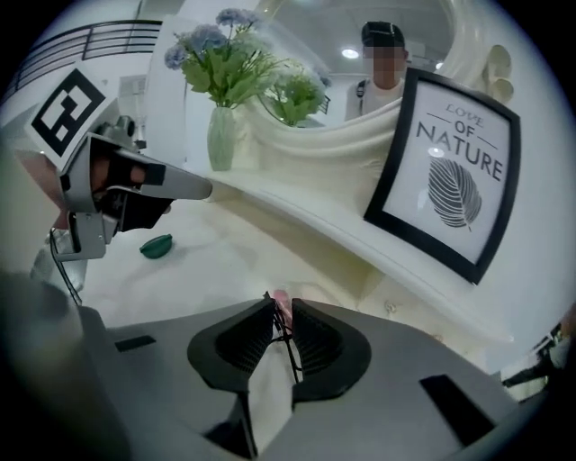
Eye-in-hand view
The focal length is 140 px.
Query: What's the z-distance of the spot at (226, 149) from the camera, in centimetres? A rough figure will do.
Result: 23 centimetres.
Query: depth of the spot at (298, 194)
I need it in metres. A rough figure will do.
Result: That's 0.19 metres.
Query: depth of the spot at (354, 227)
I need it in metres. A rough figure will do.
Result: About 0.13 metres from the camera.
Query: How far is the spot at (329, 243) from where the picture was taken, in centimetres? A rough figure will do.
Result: Roughly 25 centimetres from the viewpoint.
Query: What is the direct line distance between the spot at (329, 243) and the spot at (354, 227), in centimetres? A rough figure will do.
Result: Looks like 12 centimetres.
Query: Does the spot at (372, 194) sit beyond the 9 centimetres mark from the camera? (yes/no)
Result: Yes
